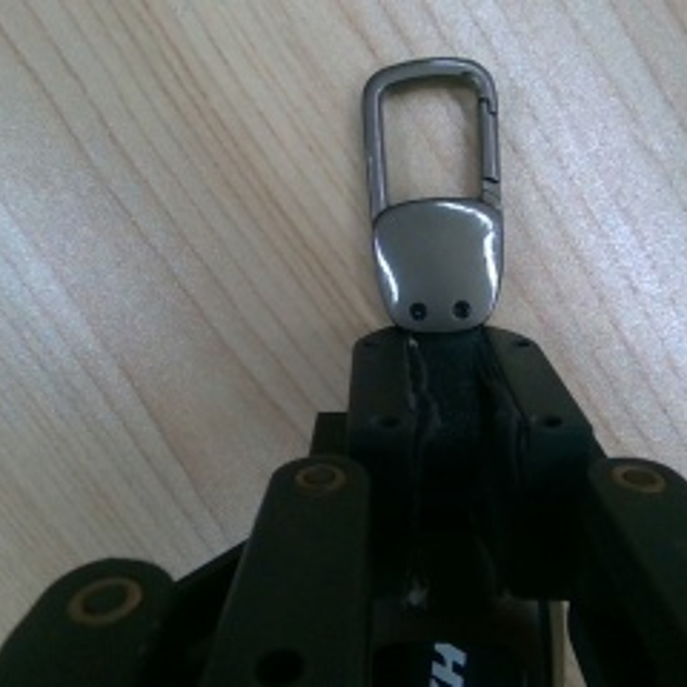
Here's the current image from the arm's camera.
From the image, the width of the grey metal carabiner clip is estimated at 2.0 cm.
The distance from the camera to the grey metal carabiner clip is 8.1 cm.
